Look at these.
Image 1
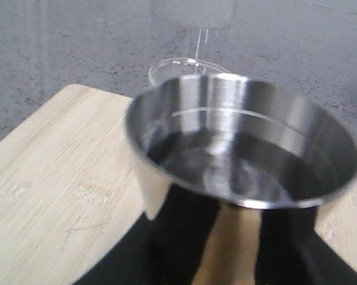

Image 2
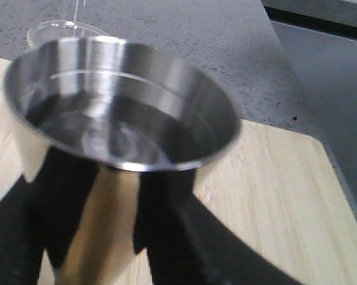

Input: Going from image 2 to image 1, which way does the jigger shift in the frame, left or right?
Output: Right.
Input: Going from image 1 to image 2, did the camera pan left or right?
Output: Right.
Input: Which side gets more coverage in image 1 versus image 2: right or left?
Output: Left.
